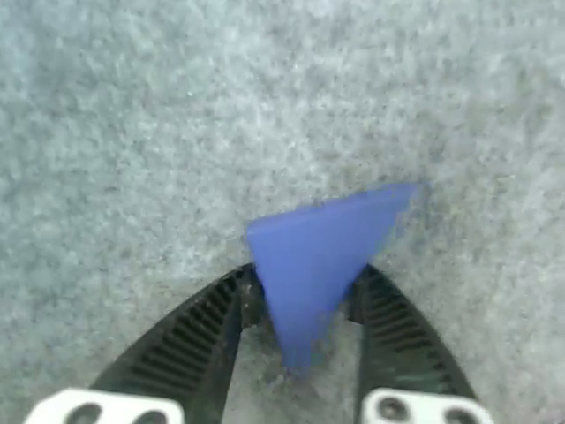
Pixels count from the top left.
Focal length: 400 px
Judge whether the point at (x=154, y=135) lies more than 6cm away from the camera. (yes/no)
Yes
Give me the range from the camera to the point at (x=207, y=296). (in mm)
108mm
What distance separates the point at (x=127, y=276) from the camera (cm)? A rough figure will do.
12cm
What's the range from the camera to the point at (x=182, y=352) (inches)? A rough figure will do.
4in
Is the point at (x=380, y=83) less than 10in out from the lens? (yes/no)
Yes
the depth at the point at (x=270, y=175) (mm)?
127mm
